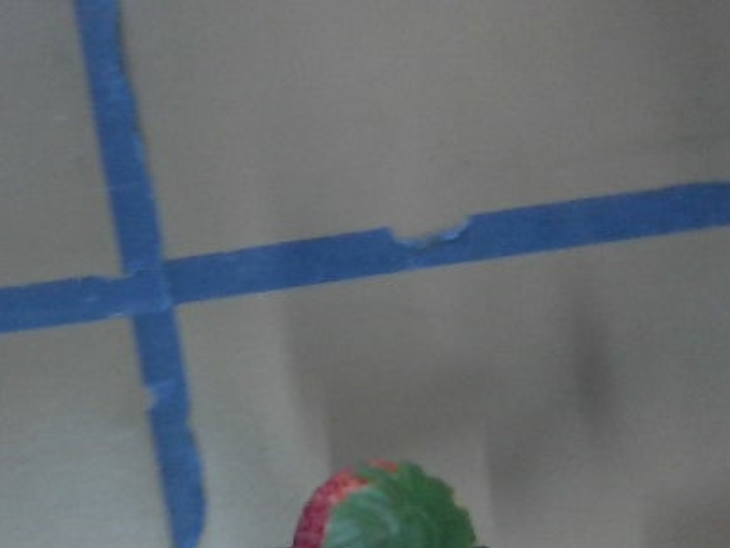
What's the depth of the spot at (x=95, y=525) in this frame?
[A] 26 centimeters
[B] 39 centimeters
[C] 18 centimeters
C
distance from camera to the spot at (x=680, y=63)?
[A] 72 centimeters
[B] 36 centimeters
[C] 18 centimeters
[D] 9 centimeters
C
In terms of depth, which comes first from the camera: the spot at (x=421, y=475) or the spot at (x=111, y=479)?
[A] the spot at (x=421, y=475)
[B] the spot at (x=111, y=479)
A
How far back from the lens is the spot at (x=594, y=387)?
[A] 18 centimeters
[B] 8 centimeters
A
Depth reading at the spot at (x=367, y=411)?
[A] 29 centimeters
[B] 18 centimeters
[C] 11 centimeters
B
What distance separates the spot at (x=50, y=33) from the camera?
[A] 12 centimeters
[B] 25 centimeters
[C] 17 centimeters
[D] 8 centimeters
C
